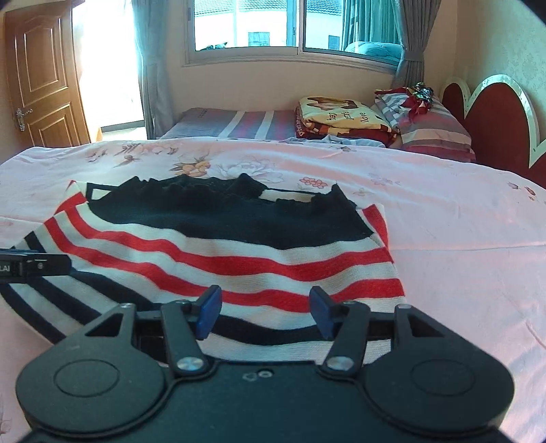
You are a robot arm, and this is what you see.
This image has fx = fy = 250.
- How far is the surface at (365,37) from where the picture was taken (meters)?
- The surface at (365,37) sits about 2.136 meters away.
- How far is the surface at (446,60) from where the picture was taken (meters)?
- The surface at (446,60) sits about 1.172 meters away.
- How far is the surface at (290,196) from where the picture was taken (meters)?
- The surface at (290,196) sits about 0.318 meters away.
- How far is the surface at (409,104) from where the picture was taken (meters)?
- The surface at (409,104) sits about 1.056 meters away.
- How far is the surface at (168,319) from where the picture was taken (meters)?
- The surface at (168,319) sits about 0.081 meters away.
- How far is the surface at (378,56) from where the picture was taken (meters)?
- The surface at (378,56) sits about 1.541 meters away.
